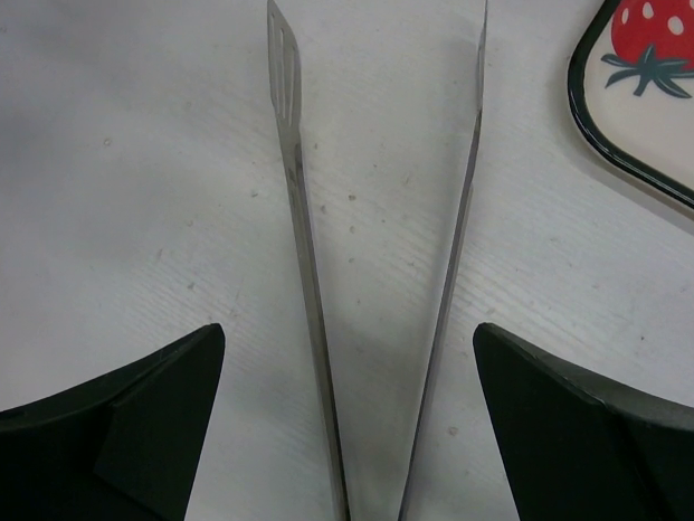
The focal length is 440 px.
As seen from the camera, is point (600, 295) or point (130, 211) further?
point (130, 211)

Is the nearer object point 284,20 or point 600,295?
point 600,295

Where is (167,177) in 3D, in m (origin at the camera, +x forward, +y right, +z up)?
(0.232, -0.095, 0.044)

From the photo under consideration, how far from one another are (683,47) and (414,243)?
6.64 inches

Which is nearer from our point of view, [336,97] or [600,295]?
[600,295]

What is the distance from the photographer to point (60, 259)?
0.231m

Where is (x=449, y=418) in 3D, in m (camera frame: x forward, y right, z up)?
(0.207, 0.049, -0.075)

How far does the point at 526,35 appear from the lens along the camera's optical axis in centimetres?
22.8

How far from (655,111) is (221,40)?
22.8cm

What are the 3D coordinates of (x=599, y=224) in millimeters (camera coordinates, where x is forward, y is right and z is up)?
(214, 124, 18)

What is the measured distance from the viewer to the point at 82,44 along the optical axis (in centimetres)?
24.6

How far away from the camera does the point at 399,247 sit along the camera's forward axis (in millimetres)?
219

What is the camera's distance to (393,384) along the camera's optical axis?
0.211m

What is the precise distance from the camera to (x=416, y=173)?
0.223 metres

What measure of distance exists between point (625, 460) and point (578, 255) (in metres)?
0.163

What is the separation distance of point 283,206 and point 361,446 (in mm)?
124

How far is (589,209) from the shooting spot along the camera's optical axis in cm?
21.5

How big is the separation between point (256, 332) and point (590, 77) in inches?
8.29

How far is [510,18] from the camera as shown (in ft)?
0.755

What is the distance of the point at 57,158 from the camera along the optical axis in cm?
23.8

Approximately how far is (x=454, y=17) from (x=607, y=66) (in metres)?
0.082
